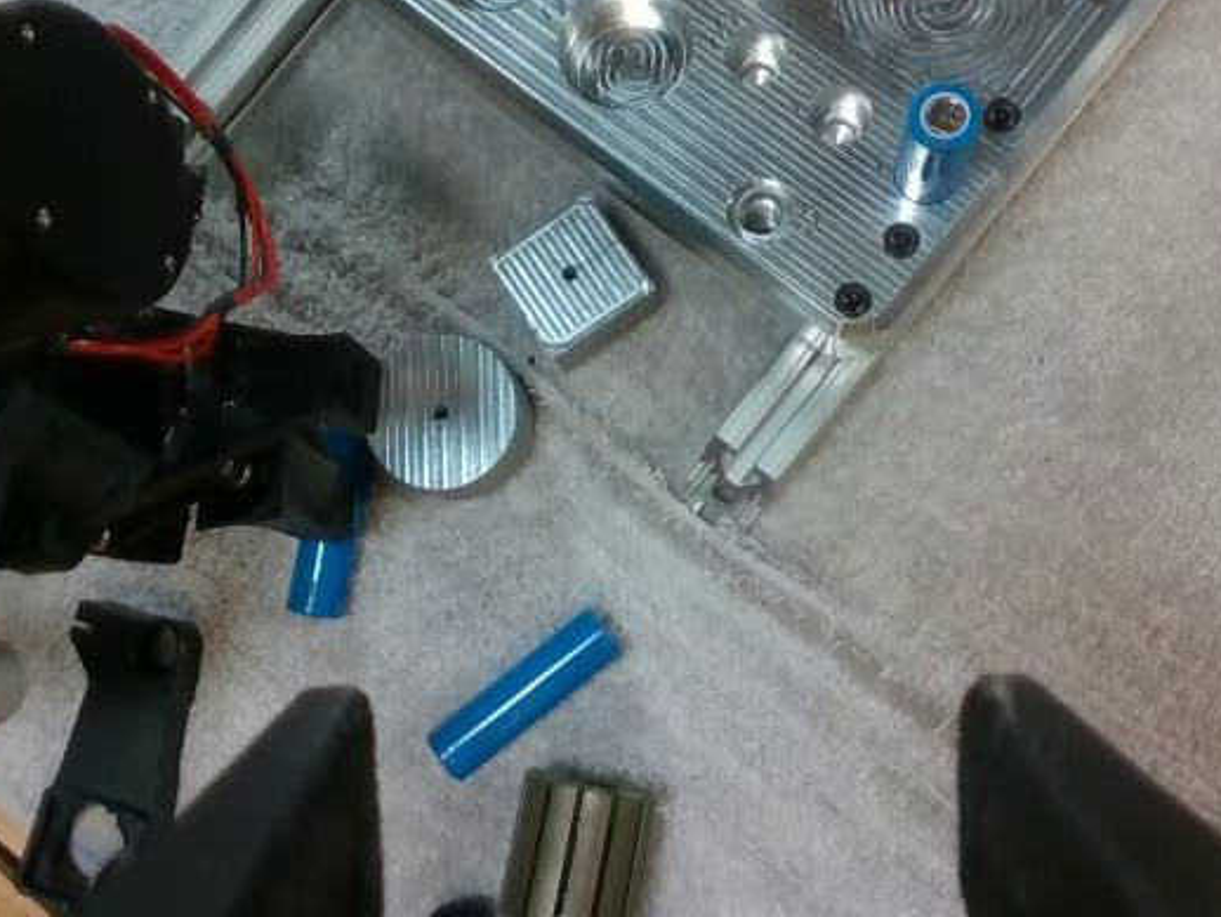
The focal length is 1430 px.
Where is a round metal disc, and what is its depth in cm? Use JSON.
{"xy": [456, 416], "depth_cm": 44.4}
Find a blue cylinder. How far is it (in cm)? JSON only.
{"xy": [543, 680], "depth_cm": 44.0}
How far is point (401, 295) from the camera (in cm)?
48.3
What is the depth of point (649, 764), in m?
0.45
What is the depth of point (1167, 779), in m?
0.43
